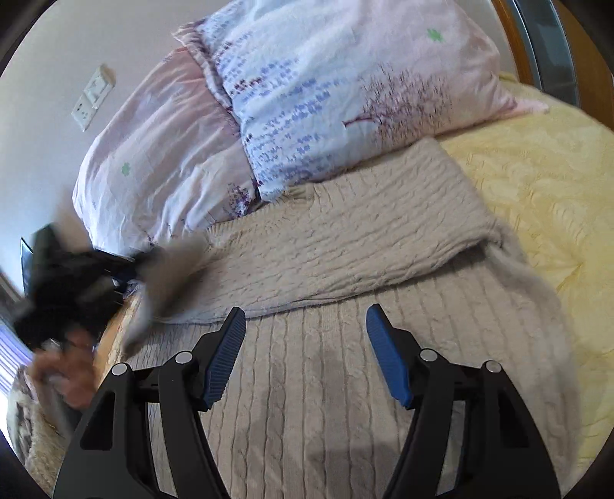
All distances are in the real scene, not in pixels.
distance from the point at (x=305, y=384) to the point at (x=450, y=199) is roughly 16.1 centimeters
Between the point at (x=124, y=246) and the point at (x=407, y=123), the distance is 53.1 centimeters.
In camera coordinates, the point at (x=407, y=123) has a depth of 23.3 centimeters.
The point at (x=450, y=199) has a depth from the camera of 14.8 centimeters.
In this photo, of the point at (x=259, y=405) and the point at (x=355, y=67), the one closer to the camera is the point at (x=259, y=405).
